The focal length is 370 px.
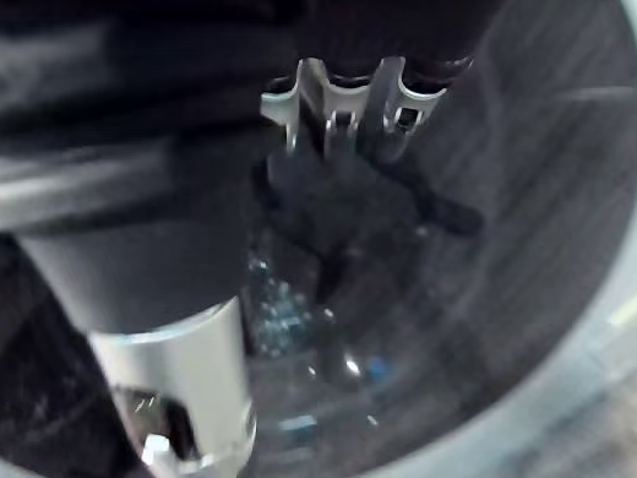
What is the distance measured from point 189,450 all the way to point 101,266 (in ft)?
0.155

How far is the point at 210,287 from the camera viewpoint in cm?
6.5

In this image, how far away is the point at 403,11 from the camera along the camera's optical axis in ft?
0.244

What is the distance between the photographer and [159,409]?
0.072 m

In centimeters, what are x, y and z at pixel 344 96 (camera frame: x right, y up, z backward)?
(0.9, 5.1, -13.3)

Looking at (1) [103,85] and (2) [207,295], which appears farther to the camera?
(2) [207,295]

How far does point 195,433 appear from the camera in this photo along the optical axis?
0.253ft

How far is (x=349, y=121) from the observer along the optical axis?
154 millimetres

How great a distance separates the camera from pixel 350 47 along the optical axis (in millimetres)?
82

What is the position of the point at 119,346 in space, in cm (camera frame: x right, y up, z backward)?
(-3.6, -1.9, -6.4)

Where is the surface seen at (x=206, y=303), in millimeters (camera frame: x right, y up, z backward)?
(-21, -12, -66)

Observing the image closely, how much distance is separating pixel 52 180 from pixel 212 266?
0.027 m

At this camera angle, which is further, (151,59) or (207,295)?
(207,295)

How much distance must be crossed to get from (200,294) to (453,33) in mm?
76

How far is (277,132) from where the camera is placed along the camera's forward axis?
6.6cm

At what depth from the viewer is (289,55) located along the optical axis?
63 mm

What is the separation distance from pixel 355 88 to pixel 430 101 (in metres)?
0.025

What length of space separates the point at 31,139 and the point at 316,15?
5.2 cm

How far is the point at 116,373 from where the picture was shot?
67mm

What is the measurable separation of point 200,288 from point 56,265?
0.076ft

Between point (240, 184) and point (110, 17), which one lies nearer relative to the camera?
point (110, 17)
